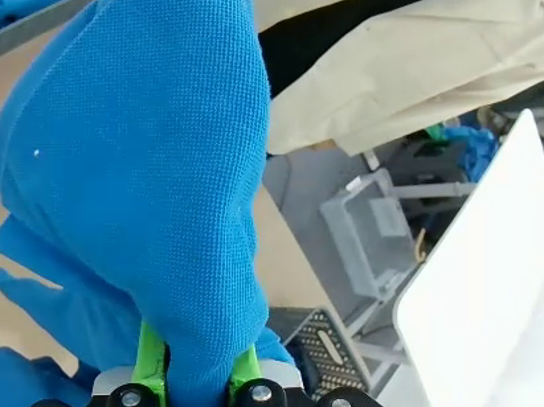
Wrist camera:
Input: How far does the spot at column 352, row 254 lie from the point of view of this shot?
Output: 2.09m, roughly.
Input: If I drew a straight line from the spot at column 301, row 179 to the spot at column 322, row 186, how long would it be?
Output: Somewhere around 0.12m.
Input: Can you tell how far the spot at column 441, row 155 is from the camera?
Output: Depth: 2.37m.
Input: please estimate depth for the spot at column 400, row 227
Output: Approximately 2.12m.
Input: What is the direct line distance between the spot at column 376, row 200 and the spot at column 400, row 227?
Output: It's about 0.17m.
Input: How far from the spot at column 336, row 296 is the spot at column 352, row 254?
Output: 0.20m
